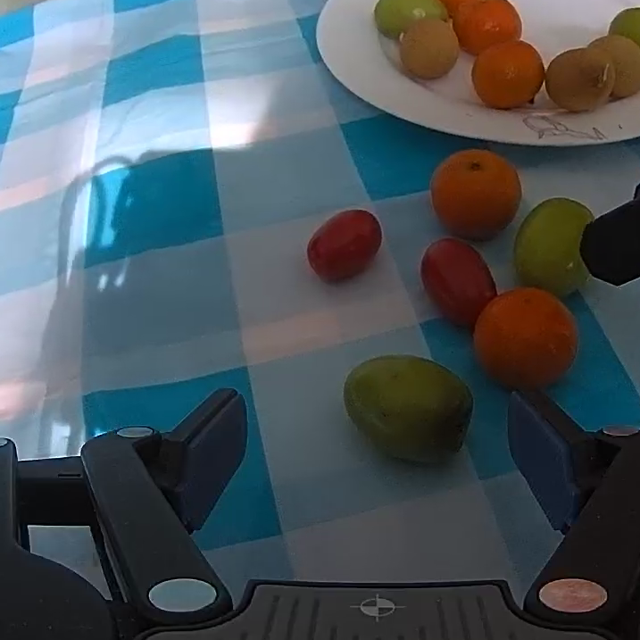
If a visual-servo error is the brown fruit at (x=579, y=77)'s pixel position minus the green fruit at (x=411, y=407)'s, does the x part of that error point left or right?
Right.
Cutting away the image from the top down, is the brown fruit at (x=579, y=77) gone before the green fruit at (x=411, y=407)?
Yes.
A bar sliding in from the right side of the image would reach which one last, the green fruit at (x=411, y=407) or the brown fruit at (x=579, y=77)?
The green fruit.
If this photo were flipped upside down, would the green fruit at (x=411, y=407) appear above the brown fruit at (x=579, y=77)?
Yes.
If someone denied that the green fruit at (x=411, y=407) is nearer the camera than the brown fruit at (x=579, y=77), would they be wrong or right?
Wrong.
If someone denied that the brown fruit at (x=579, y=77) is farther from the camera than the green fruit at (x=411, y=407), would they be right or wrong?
Wrong.
